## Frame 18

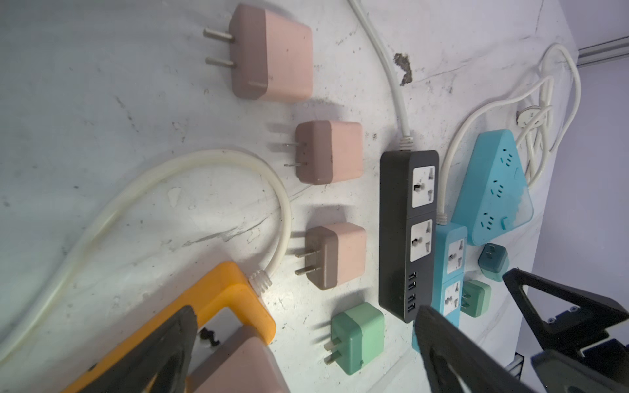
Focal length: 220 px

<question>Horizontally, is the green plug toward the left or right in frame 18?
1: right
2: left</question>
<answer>1</answer>
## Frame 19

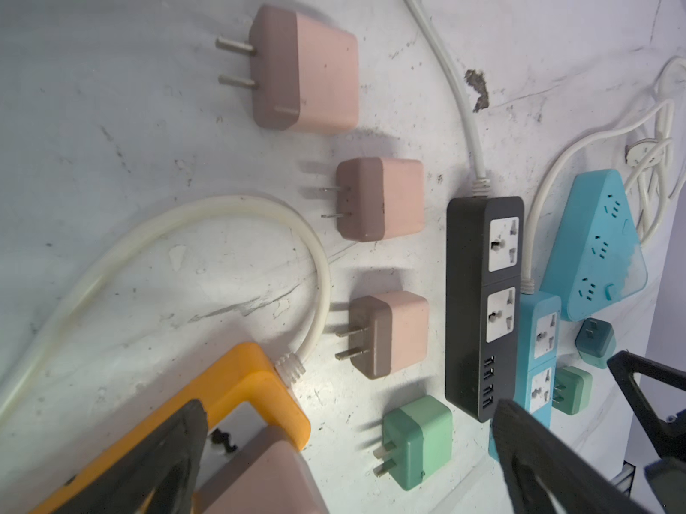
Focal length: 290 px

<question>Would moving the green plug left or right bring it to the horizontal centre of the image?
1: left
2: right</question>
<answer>1</answer>
